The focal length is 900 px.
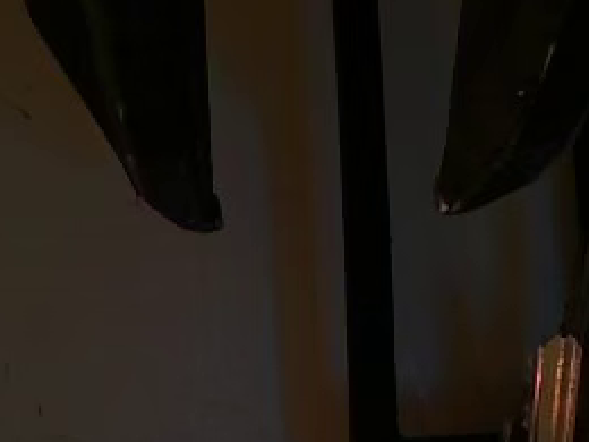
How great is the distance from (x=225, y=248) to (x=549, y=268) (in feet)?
0.215

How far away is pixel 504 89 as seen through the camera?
0.294 feet

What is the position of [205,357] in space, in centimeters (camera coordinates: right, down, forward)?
(-1.5, 2.2, 14.7)

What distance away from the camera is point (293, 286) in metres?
0.154

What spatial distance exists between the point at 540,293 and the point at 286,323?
0.053 metres

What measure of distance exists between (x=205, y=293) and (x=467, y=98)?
64mm

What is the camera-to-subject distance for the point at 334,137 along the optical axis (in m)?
0.160

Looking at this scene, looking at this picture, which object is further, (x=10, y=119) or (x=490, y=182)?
(x=10, y=119)

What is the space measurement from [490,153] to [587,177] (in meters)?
0.099

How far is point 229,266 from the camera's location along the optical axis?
0.493ft

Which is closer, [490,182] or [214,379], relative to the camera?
[490,182]

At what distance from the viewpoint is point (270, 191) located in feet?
0.508

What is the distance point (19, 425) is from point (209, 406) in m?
0.031

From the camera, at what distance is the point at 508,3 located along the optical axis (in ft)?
0.289

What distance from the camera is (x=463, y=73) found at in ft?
0.338

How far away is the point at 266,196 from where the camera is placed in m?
0.154

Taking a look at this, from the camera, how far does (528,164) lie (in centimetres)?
9.3

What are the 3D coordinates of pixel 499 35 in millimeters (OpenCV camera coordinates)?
(20, -18, 91)

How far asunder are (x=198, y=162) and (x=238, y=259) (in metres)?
0.062

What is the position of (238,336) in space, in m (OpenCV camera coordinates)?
(-0.009, 0.019, 0.149)

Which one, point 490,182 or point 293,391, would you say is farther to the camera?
point 293,391
